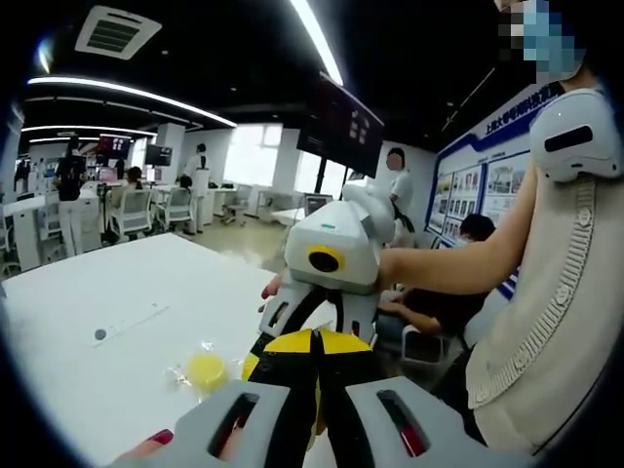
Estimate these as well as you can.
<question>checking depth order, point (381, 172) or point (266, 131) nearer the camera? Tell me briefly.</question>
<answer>Pretty sure it's point (381, 172).</answer>
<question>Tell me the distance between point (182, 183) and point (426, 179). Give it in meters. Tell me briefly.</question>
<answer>4.71 metres</answer>
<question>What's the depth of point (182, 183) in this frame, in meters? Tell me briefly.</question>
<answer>Roughly 2.48 metres.</answer>
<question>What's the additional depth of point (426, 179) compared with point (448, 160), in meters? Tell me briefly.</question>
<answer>Depth difference is 0.94 metres.</answer>
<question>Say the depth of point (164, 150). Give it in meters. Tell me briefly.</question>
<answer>It's roughly 2.64 metres from the lens.</answer>
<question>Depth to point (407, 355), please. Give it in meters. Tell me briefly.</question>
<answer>Around 0.88 metres.</answer>
